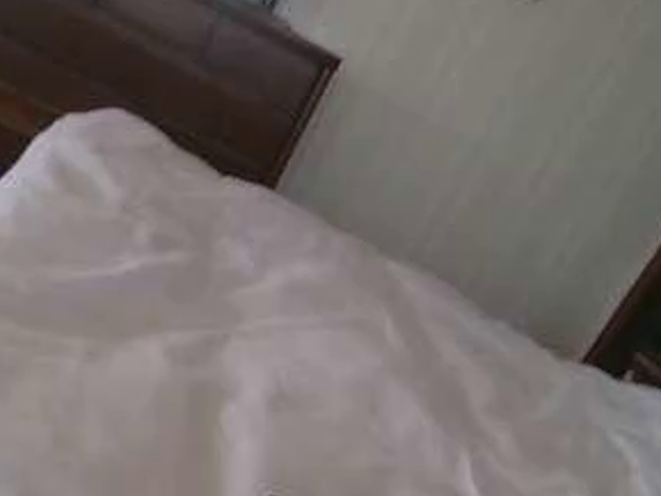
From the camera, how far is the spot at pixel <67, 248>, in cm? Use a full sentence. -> The spot at pixel <67, 248> sits 73.3 centimeters from the camera.
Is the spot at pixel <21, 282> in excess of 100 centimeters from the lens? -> no
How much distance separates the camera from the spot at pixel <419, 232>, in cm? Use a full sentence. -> In this image, the depth of the spot at pixel <419, 232> is roughly 359.1 centimeters.
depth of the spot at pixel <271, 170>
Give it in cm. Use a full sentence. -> The z-distance from the camera to the spot at pixel <271, 170> is 298.5 centimeters.
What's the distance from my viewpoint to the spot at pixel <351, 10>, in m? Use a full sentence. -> The range from the camera to the spot at pixel <351, 10> is 3.359 meters.
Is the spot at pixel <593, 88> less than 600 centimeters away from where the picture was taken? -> yes
